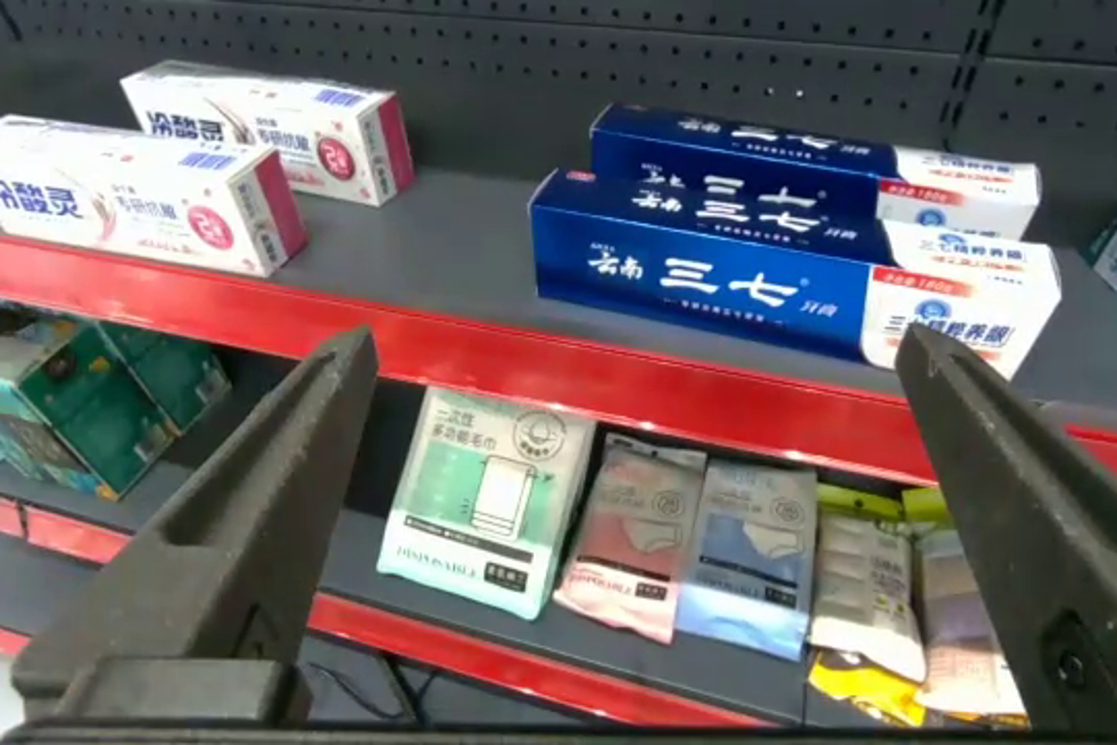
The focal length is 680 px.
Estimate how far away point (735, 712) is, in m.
0.623
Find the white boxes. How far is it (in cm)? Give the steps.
Location: (129, 191)
Edge pixels: (118, 252), (132, 131)
Size in pixels = sqrt((132 - 118)^2 + (252 - 131)^2) = 122 px
True size ≈ 7.2 cm
Distance from the camera = focal length * true size / size in pixels = 680 * 7.2 / 122 = 40.1 cm
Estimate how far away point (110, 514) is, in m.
0.764
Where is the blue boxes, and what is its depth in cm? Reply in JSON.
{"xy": [791, 270], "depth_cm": 30.2}
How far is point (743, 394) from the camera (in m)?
0.326
